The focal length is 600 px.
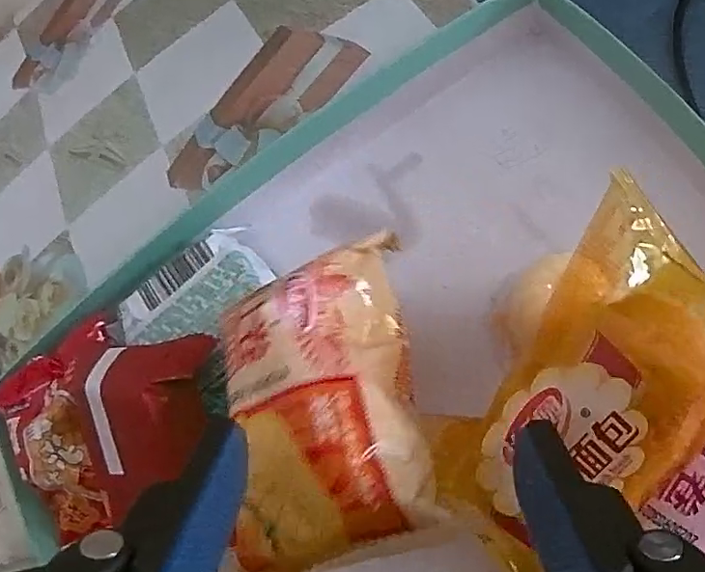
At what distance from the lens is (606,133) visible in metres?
0.201

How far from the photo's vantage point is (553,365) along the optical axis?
137mm

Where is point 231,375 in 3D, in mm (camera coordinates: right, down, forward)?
(-34, 25, 164)

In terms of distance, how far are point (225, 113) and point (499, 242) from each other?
138 mm

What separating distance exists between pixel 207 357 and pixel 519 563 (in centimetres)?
11.2

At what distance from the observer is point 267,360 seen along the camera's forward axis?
159 millimetres

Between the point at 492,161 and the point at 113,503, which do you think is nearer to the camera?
the point at 113,503

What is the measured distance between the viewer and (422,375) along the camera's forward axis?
201 millimetres

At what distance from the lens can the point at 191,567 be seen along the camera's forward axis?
8.0cm

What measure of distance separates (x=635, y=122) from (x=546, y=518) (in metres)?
0.163

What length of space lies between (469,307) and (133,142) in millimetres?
183

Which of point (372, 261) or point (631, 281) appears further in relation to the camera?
point (372, 261)

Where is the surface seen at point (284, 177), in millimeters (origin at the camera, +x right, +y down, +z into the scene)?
(-26, -42, 226)

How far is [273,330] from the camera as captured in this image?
0.532ft

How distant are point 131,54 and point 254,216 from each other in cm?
14.4

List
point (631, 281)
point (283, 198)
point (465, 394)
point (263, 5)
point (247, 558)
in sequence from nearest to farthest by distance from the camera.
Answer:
point (631, 281), point (247, 558), point (465, 394), point (283, 198), point (263, 5)

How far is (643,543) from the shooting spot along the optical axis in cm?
7.2

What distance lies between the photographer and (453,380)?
0.648 feet

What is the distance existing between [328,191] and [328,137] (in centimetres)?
2.1

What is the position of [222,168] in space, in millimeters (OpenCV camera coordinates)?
(-57, -51, 253)

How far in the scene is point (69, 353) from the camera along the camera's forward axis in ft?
0.698

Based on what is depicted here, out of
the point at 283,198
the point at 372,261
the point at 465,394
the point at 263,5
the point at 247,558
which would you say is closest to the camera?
the point at 247,558
